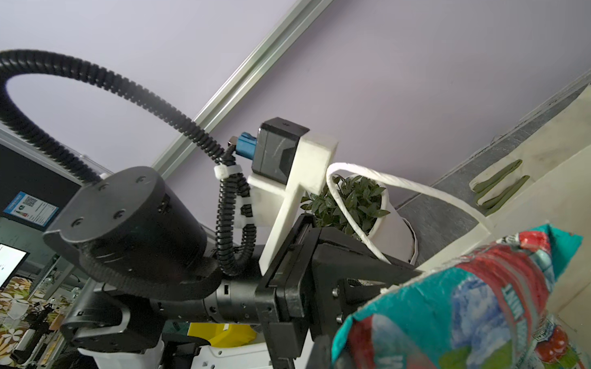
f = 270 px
Operator: Between pixel (532, 9) and pixel (282, 318), what's the distance? Answer in inches. No need to be exact.
Robot: 22in
Operator: Camera distance of pixel (518, 224)? Answer in inches. No need to be exact.
Robot: 6in
Operator: quick check: pixel (279, 284) or pixel (96, 48) closer to cam?
Robot: pixel (279, 284)
Operator: How far does the camera sit from pixel (282, 318)? Answer in inches. No need to be exact.
Robot: 6in
Operator: Pick the farther one: pixel (584, 219) or pixel (519, 12).
Robot: pixel (519, 12)
Operator: How far does pixel (532, 9) lie from the point of view of this shot? Answer in inches. No need to be exact.
Robot: 15in
Operator: How distant is pixel (519, 12) from pixel (96, 48)? Answer in inches. No need to be exact.
Robot: 25in
